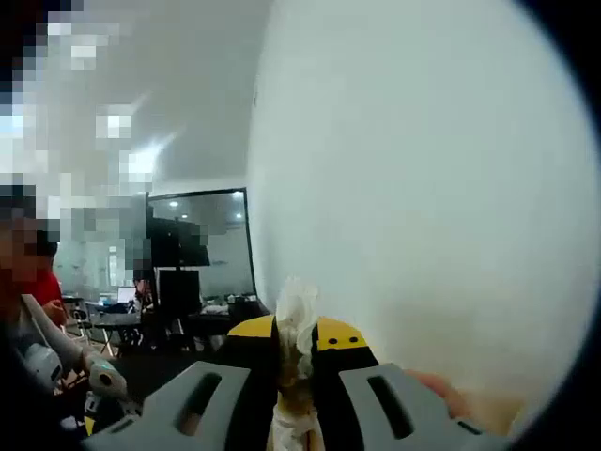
Operator: Which is farther out, the point at column 239, row 136 or the point at column 250, row 264? Reply in plain English.
Robot: Between the point at column 239, row 136 and the point at column 250, row 264, the greater distance from the camera belongs to the point at column 250, row 264.
Operator: Judging by depth only, is the point at column 412, row 187 nearer to the viewer than the point at column 223, row 242? Yes or no?
Robot: Yes
Operator: What's the spatial distance between the point at column 412, row 187 and the point at column 250, row 264? Reply in plain English.
Robot: The estimated distance from the point at column 250, row 264 to the point at column 412, row 187 is 2.50 meters.
Operator: Give me the range from the camera to the point at column 217, row 271. Reply in plain English.
Robot: The distance from the camera to the point at column 217, row 271 is 2.41 meters.
Operator: Nearer to camera: the point at column 195, row 317, or the point at column 248, row 198? Reply in plain English.
Robot: Looking at the point at column 195, row 317 and the point at column 248, row 198, the camera sits closer to the point at column 195, row 317.
